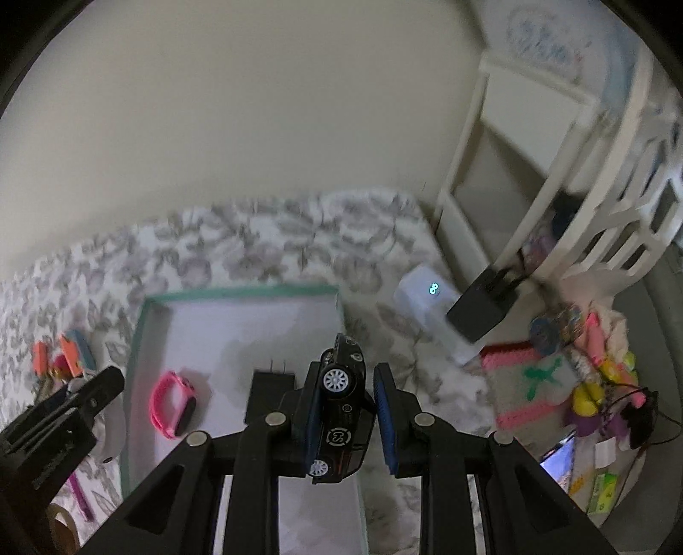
between the surface at (334,103) and the surface at (461,185) which is further from camera
Format: JSON -> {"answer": "surface at (461,185)"}
Determine whether the surface at (291,264) is located at a distance greater than 50cm from the camera. Format: JSON -> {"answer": false}
Guess how far the surface at (359,181) is from the lens. Give it in cm. Roughly is fine. Format: JSON -> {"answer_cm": 40}
What's the depth to the surface at (307,425)? Give it in cm. Roughly is fine. Format: JSON -> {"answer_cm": 8}
Say the depth of the surface at (141,168). Give it in cm. Roughly is fine. Format: JSON -> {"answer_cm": 29}
How far apart, point to point, are the surface at (461,185) and the surface at (291,264)? Give it in cm. Roughly is fine. Format: JSON -> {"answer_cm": 37}
What's the camera depth reading for the surface at (358,453)? Give it in cm. Roughly is fine. Format: JSON -> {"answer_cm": 10}
Between the surface at (334,103) and the surface at (358,453), what's the distance? Give it in cm. Roughly is fine. Format: JSON -> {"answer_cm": 40}
